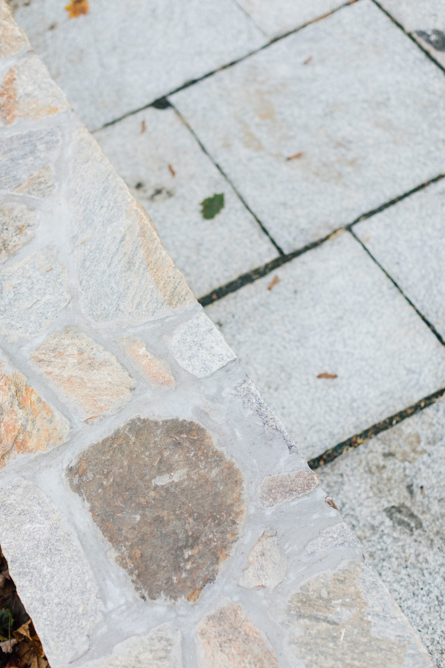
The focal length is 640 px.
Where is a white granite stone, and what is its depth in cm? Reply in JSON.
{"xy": [181, 198], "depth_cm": 139.2}
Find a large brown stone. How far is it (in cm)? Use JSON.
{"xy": [163, 503], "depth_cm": 92.0}
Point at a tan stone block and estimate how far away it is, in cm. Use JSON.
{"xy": [85, 373], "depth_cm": 98.4}
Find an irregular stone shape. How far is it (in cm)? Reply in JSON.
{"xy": [117, 244], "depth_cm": 103.8}
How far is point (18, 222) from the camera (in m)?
1.075
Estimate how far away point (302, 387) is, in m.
1.239
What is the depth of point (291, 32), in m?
1.516
